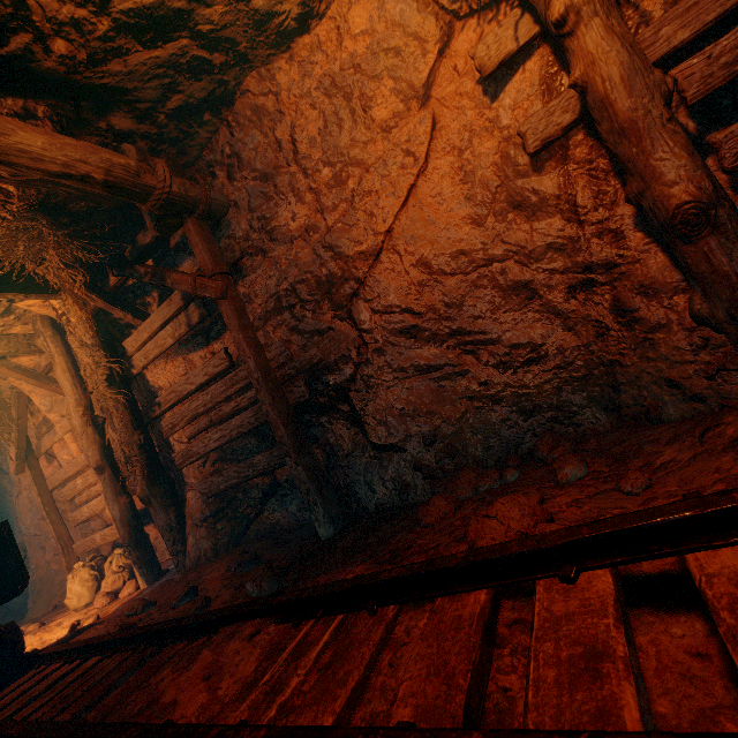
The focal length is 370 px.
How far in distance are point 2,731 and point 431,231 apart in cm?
440

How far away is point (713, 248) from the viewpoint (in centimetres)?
206

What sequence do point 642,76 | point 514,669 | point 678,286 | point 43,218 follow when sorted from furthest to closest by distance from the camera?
point 43,218 → point 678,286 → point 642,76 → point 514,669

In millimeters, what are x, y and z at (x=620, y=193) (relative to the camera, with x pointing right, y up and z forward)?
(1739, 1214, 2547)

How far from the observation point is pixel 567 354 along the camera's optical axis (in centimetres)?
312

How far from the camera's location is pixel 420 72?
3.25m

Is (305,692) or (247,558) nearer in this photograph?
(305,692)

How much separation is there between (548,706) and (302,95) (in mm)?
4676

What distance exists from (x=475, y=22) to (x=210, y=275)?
325cm

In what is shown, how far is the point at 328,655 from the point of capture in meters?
1.50

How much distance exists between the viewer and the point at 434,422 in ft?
11.8

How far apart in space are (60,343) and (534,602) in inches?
286

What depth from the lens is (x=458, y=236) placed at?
3311 millimetres

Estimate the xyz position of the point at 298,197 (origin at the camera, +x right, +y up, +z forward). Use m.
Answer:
(-0.77, 1.86, 4.01)

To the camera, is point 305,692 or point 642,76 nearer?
point 305,692

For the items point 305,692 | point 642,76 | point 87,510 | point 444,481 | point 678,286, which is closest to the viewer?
point 305,692

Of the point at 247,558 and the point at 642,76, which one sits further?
the point at 247,558

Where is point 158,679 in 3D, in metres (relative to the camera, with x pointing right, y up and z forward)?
(-1.09, -1.61, 1.92)

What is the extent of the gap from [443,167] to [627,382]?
7.73 feet

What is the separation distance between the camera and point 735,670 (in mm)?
935

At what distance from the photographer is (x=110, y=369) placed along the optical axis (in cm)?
522

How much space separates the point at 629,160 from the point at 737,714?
8.46 feet

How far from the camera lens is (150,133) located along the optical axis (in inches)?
151
